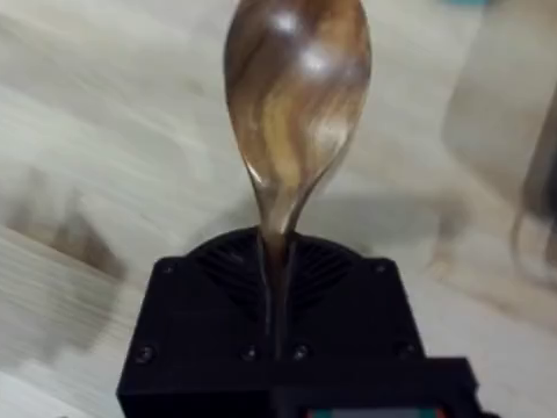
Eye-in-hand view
<question>What's the as-the-crow-flies distance from the glossy oval bowl at (295, 93) to point (530, 42)? Roughly is fine. Don't use digits.</question>
<answer>nine inches</answer>
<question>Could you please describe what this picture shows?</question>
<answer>A black gripper holds a shiny brown wooden spoon above a pale, streaked surface, with some blurry objects near the right side.</answer>
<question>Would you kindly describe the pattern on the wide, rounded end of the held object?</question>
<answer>It has a streaky grain of darker and lighter brown bands.</answer>
<question>Now determine: point (280, 187) or point (80, 365), which is farther from the camera?</question>
<answer>point (80, 365)</answer>
<question>Need the farther of point (530, 42) and the glossy oval bowl at (295, 93) from the camera.</question>
<answer>point (530, 42)</answer>
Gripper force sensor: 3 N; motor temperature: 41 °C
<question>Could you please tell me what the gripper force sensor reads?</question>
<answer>3 N</answer>
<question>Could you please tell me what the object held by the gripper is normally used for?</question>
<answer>It is normally used for scooping, stirring or eating food.</answer>
